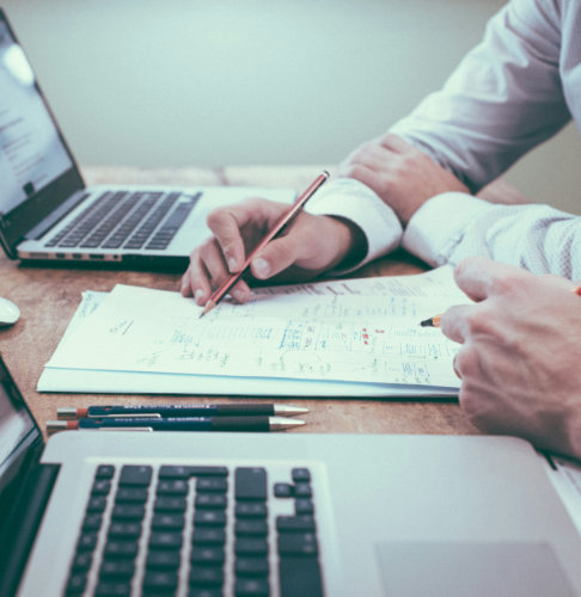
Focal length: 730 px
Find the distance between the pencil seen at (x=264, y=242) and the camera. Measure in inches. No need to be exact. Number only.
20

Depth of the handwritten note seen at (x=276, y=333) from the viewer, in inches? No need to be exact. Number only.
18

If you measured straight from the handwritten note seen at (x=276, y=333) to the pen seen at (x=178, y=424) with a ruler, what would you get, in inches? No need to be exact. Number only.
4

